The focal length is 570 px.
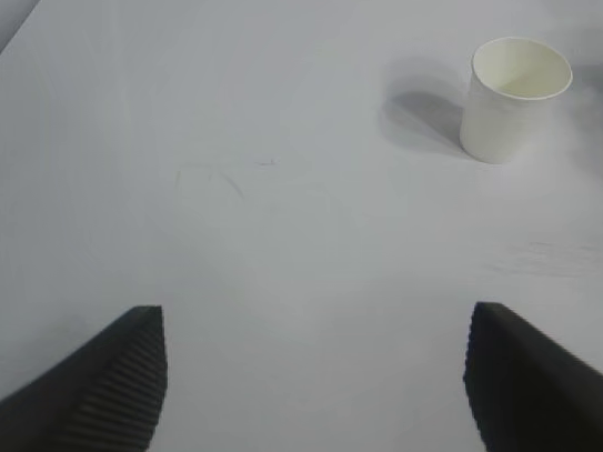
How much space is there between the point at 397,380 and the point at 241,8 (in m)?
0.409

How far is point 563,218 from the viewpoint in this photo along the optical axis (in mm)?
438

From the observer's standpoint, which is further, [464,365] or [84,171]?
[84,171]

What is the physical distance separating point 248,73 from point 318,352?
0.914ft

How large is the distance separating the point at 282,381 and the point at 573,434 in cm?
30.3

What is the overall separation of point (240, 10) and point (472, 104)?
27.5 centimetres

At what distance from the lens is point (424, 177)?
1.517 feet

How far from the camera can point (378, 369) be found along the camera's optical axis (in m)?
0.373

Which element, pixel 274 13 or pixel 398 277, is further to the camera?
pixel 274 13

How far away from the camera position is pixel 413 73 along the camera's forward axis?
20.96 inches

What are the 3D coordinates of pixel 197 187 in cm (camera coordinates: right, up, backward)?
(-8.3, 3.1, -45.9)

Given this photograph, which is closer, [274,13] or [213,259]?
[213,259]

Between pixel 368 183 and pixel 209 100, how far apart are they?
6.52 inches

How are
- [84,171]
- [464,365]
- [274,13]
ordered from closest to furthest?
1. [464,365]
2. [84,171]
3. [274,13]

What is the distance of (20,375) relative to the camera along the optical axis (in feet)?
1.225

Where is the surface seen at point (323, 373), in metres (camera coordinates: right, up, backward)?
(0.014, -0.095, -0.372)

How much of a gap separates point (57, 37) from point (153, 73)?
11.2cm

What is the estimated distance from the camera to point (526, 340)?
10.0 centimetres

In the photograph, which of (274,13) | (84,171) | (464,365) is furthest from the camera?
(274,13)

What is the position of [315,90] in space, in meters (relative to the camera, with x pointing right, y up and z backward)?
(0.013, 0.124, -0.520)

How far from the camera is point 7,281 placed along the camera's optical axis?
41.2 cm

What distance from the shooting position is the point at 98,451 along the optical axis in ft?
0.302

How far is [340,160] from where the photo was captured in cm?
47.3
